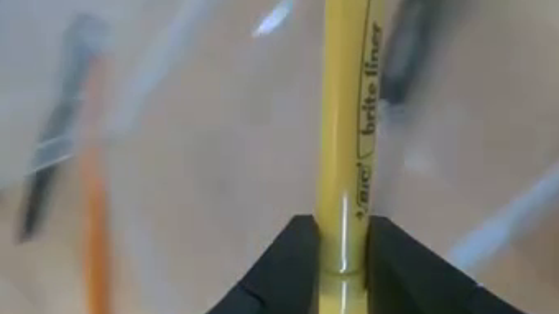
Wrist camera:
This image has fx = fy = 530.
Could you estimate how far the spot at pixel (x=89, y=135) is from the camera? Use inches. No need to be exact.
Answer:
Approximately 12 in.
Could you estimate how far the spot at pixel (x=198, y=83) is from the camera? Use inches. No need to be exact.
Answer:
Approximately 10 in.
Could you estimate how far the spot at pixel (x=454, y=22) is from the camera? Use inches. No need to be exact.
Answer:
Approximately 6 in.
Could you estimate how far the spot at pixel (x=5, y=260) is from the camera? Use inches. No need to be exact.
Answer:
Approximately 15 in.
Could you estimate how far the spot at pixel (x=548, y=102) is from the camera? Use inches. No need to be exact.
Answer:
Approximately 6 in.
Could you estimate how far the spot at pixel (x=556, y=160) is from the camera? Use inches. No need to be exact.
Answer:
Approximately 5 in.
